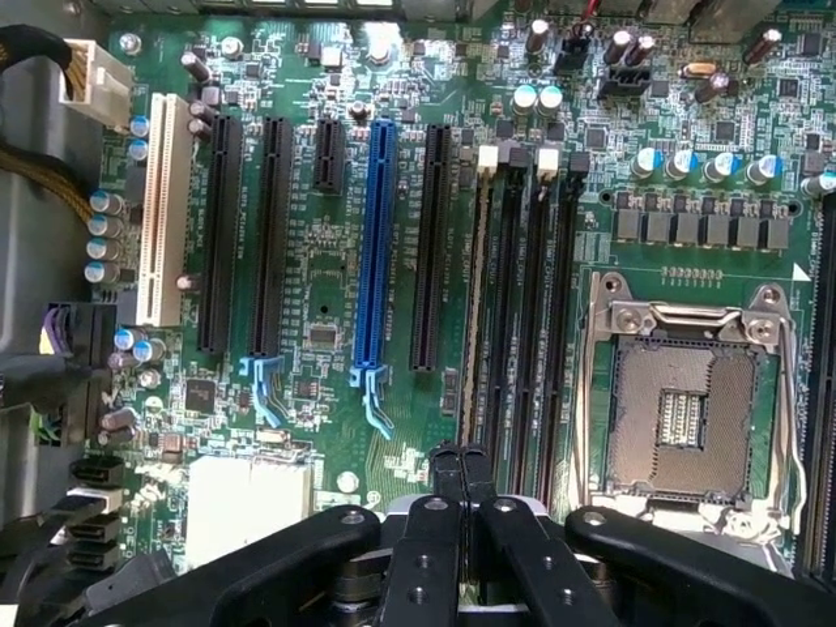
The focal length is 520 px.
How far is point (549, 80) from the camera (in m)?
0.190
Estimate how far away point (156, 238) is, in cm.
18.8
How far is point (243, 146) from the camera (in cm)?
19.9
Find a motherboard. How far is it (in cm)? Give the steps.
Pixel: (520, 231)
Opposite edges: (96, 291), (815, 280)
Size in the image = √((815 − 96)² + (291 − 280)²) = 719 px
Real size ≈ 27.2 cm
Distance from the camera = focal length × real size ÷ size in the image = 520 × 27.2 ÷ 719 = 19.7 cm
